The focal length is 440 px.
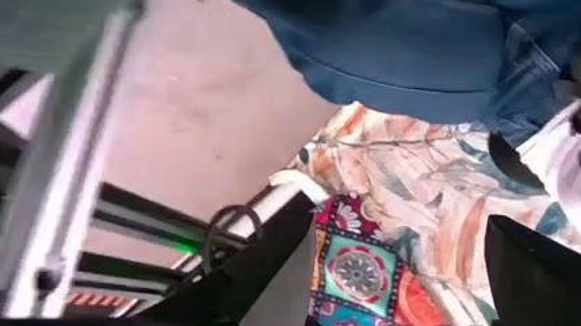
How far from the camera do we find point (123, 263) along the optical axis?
1.097 ft

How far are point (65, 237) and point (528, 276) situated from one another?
15.3 centimetres

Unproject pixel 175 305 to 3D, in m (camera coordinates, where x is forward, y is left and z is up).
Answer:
(0.065, 0.016, -0.020)

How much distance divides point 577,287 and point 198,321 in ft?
0.185

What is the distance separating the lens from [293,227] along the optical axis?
96 mm

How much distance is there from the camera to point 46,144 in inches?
6.74

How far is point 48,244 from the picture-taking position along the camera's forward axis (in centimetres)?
16.2

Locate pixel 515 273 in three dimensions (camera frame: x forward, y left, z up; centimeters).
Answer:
(8.2, -4.4, -2.2)

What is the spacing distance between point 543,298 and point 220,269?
0.184ft

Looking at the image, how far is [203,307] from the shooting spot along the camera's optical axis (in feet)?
0.207

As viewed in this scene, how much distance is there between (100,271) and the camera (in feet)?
1.058

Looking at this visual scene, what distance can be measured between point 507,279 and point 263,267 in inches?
1.97

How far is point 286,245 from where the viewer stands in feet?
0.280

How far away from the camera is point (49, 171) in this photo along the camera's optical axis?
0.167 metres

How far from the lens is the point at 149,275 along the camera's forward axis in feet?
1.158

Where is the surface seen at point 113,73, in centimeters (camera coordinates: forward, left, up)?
(18.6, 7.1, 3.6)
